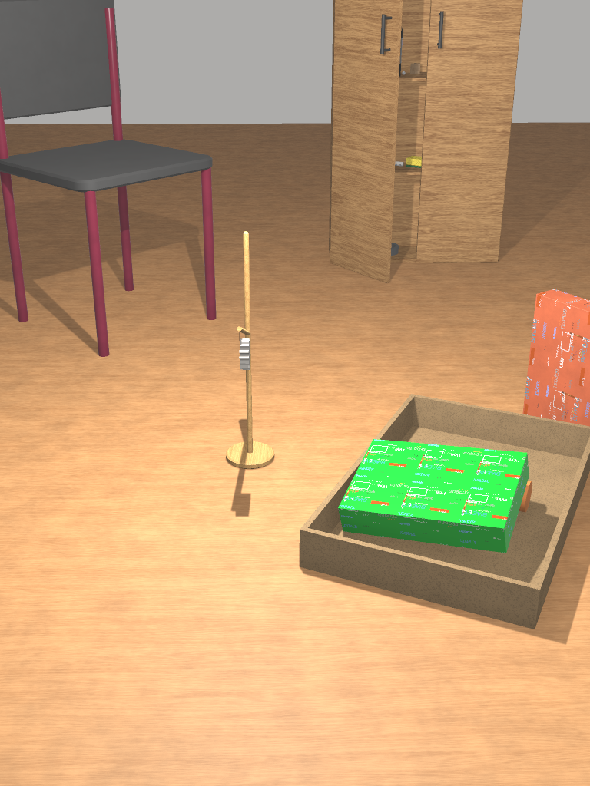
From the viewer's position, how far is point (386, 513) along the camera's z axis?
1.644 m

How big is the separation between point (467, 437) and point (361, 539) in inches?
18.56

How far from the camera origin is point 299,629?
4.813 ft

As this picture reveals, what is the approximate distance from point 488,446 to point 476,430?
0.046 meters

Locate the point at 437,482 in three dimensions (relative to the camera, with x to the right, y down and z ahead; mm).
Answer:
(254, 159, 1685)

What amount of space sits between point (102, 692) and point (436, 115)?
226.0 cm

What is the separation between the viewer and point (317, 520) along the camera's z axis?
5.344 feet

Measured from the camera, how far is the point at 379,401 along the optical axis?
2224 millimetres

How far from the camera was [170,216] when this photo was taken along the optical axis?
381.7cm

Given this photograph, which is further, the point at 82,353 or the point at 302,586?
the point at 82,353

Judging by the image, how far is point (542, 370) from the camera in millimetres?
2033

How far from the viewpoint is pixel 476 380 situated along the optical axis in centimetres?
233.5

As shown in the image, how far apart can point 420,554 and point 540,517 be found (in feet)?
0.871

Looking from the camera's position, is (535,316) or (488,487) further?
(535,316)

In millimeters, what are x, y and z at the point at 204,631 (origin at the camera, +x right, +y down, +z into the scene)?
(-139, 368, 1461)

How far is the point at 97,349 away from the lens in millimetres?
2512

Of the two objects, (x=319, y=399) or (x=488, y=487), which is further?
(x=319, y=399)
